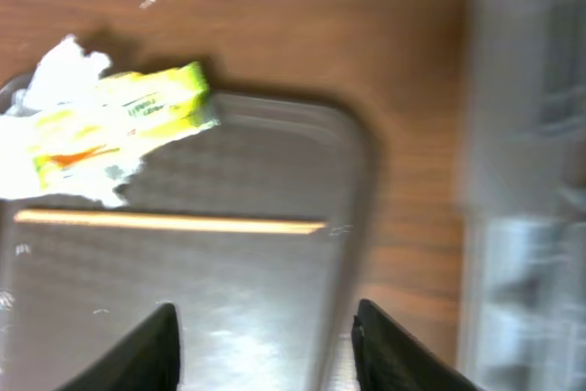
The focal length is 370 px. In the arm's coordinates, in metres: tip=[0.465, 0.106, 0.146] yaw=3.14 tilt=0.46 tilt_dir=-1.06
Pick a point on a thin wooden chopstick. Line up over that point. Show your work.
Thin wooden chopstick: pixel (70, 217)
Spot straight below the gripper: (315, 245)
Offset right in the picture ≈ -0.192 m
Offset up in the picture ≈ 0.014 m
Picture right, in the arm's axes = (cos(yaw), sin(yaw)) = (cos(3.14), sin(3.14)) = (-1.000, 0.002)
Picture up, in the arm's axes = (-sin(yaw), cos(yaw)) = (-0.002, -1.000)
Move = offset right × picture right + offset up × picture up = -0.192 × (-1.000, 0.002) + 0.014 × (-0.002, -1.000) = (0.192, -0.014) m
New position = tip + move = (0.465, 0.106) + (0.192, -0.014) = (0.657, 0.092) m
Length of the move = √(0.192² + (-0.014)²) = 0.193 m
Lined up already (within 0.02 m)? 0.193 ≥ 0.02, so no
